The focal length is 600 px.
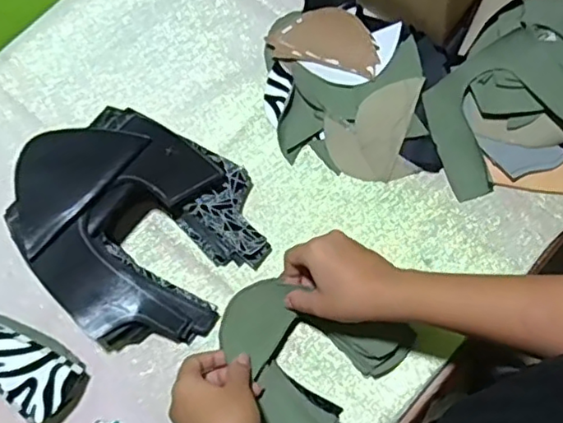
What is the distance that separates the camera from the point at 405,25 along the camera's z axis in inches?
24.39

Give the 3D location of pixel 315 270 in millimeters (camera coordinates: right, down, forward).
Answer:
(29, 49, 497)

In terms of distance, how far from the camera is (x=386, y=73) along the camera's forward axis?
2.031 ft

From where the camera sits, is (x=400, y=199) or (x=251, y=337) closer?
(x=251, y=337)

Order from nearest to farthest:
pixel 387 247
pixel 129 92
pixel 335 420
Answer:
1. pixel 335 420
2. pixel 387 247
3. pixel 129 92

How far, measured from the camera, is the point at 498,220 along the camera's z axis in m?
0.57

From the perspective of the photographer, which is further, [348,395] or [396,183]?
[396,183]

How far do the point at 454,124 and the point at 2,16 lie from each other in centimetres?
49.2

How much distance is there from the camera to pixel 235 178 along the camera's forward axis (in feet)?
2.00

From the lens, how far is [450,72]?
1.968ft

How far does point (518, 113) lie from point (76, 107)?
469 millimetres

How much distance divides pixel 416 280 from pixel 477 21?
29.2 cm

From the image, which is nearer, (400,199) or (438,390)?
(438,390)

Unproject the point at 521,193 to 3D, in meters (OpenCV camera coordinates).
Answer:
(0.241, -0.018, 0.576)

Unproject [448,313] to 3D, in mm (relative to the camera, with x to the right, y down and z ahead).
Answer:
(124, 76, 431)

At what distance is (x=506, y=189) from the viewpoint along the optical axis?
0.58m

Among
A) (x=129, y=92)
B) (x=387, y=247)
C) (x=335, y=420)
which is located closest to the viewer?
(x=335, y=420)

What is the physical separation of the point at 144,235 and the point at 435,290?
31.6 centimetres

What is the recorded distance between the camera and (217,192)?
0.61 m

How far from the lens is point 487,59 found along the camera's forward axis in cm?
58.2

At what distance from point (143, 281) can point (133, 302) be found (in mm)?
23

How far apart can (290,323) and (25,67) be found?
1.365 ft

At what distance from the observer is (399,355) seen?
540mm
